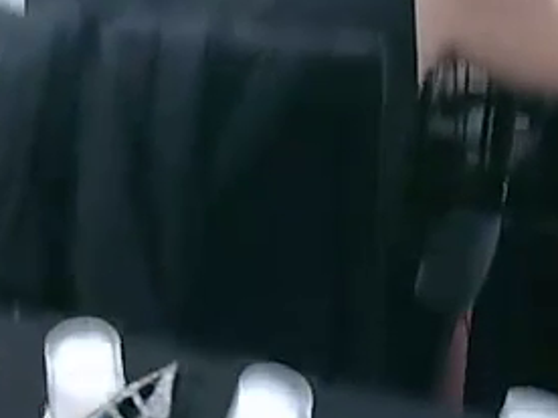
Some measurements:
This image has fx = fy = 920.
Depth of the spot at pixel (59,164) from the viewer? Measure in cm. 63.2 centimetres
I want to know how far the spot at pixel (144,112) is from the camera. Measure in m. 0.605 metres
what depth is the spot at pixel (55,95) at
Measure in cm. 60.4 centimetres
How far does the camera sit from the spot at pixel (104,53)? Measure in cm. 60.1 centimetres
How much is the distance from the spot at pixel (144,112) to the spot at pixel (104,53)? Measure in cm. 4.5 centimetres
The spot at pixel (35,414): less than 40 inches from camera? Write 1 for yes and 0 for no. 1
